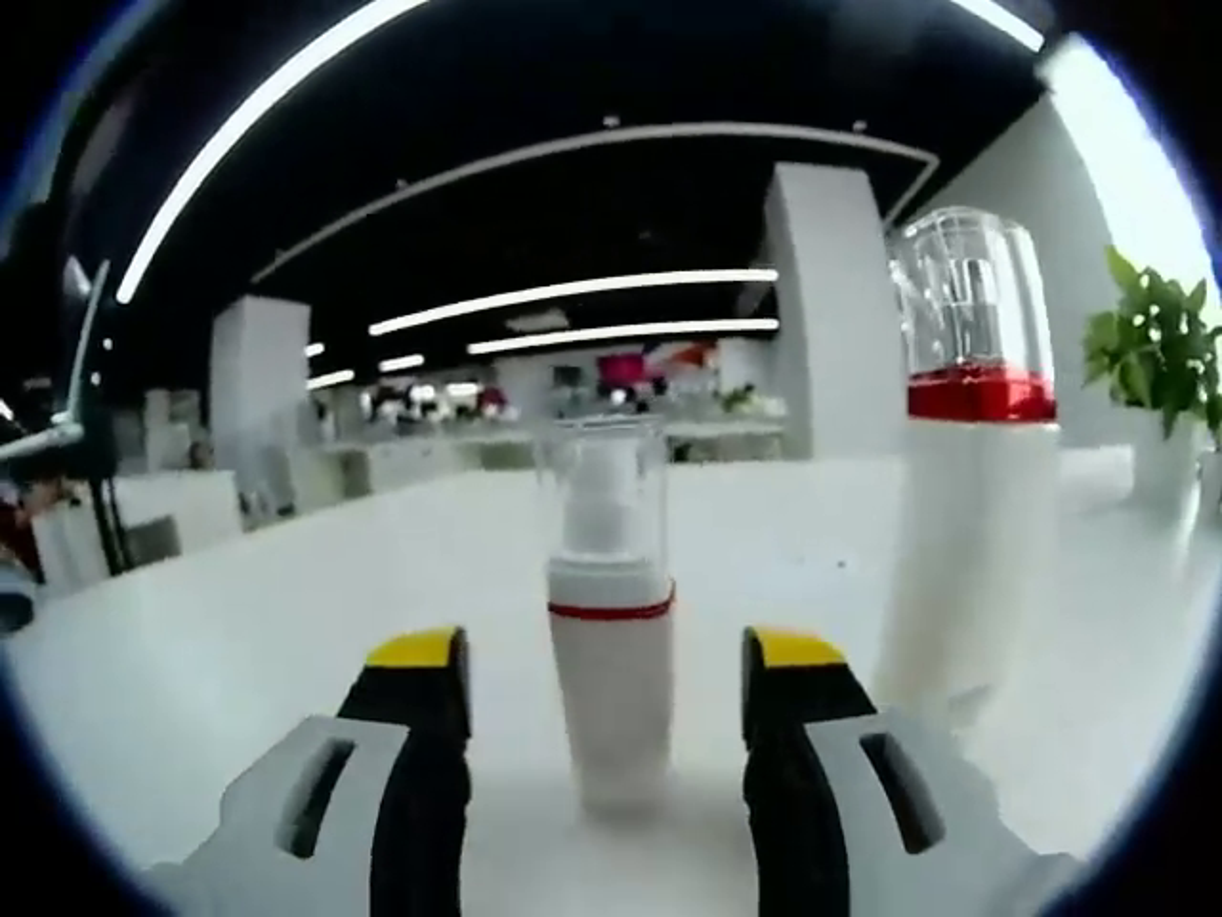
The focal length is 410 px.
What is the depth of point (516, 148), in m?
2.077
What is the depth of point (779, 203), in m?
2.194
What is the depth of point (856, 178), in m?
1.888
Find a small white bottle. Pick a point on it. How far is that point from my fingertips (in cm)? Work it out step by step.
Where the fingertips would meet: at (641, 621), depth ≈ 12.8 cm
Small white bottle: at (611, 640), depth ≈ 8.1 cm
Ahead = object depth - fingertip depth = 8.1 - 12.8 = -4.7 cm
Right of the fingertips ≈ -1.0 cm
Down from the fingertips ≈ -1.5 cm
Straight-line distance = √(ahead² + right² + down²) = √((-4.7)² + (-1.0)² + (-1.5)²) = 5.0 cm
